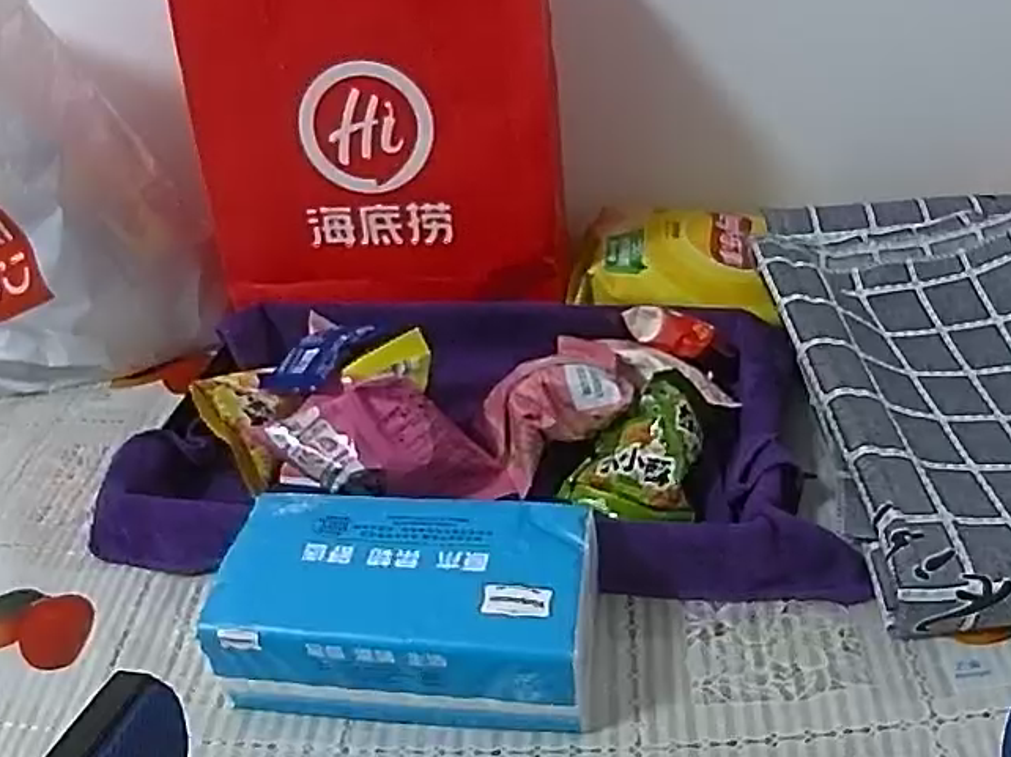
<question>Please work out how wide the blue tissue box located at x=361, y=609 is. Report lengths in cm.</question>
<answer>around 9.2 cm</answer>
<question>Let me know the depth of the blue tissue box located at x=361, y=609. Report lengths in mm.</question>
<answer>around 361 mm</answer>
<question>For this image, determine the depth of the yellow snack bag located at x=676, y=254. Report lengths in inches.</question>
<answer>around 24.9 in</answer>
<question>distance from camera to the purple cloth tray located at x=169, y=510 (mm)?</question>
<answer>around 447 mm</answer>
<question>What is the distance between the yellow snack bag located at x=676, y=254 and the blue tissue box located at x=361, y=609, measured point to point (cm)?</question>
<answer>around 35.5 cm</answer>
